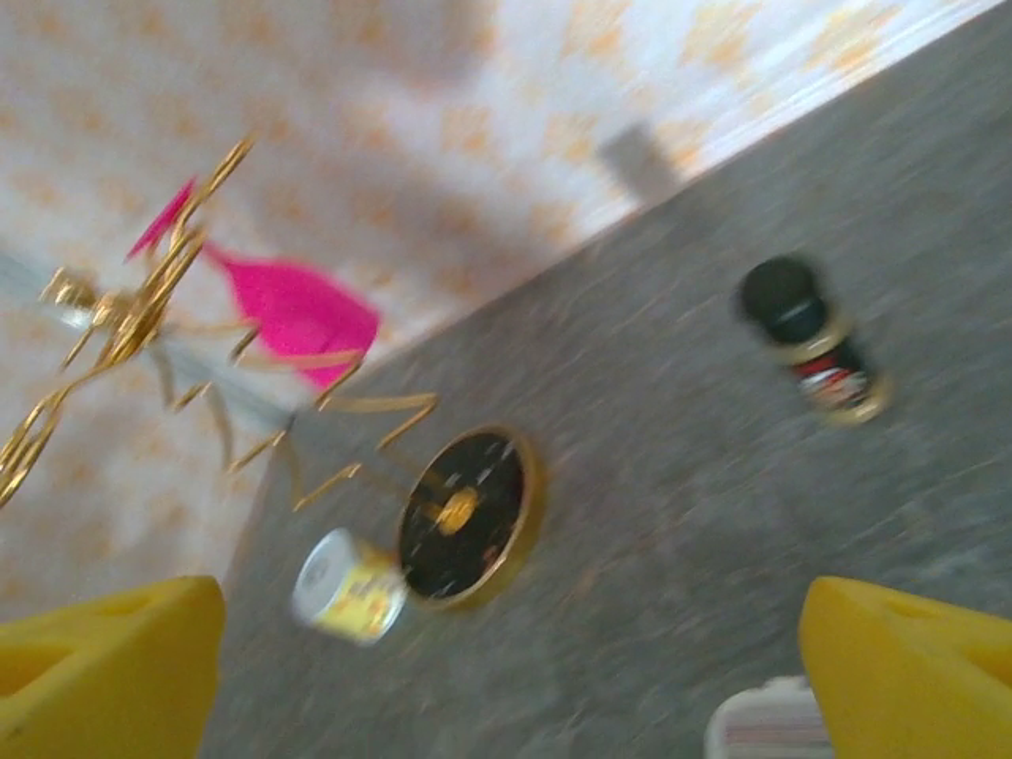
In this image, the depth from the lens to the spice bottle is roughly 290 mm.
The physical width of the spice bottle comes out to 34 mm.
